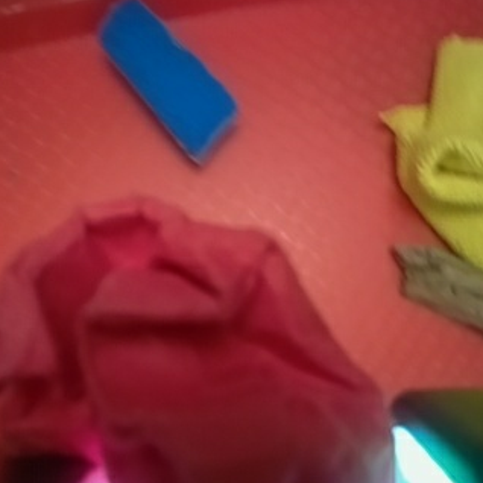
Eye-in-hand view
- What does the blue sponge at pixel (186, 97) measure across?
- around 28 millimetres
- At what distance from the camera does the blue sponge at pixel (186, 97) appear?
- around 204 millimetres
